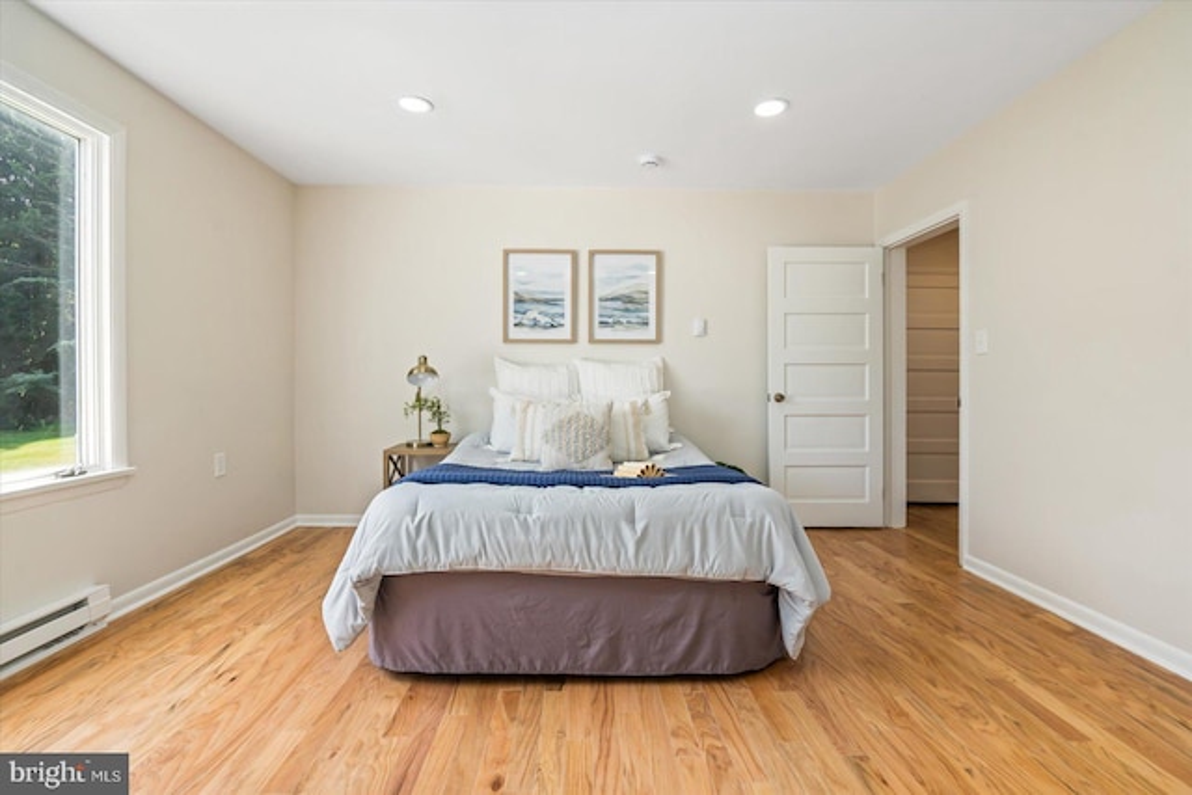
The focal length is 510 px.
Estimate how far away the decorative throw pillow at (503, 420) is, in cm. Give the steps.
Edges: (506, 391), (497, 451)
True size: about 36.7 cm
Size in pixels = sqrt((506 - 497)^2 + (451 - 391)^2) = 61 px
Depth = focal length * true size / size in pixels = 510 * 36.7 / 61 = 306.8 cm
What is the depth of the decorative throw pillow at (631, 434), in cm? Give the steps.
Edges: (624, 399), (630, 461)
True size: about 34.9 cm
Size in pixels = sqrt((630 - 624)^2 + (461 - 399)^2) = 62 px
Depth = focal length * true size / size in pixels = 510 * 34.9 / 62 = 287.1 cm
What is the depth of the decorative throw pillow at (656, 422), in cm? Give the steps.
Edges: (656, 392), (658, 453)
True size: about 37.5 cm
Size in pixels = sqrt((658 - 656)^2 + (453 - 392)^2) = 61 px
Depth = focal length * true size / size in pixels = 510 * 37.5 / 61 = 313.5 cm
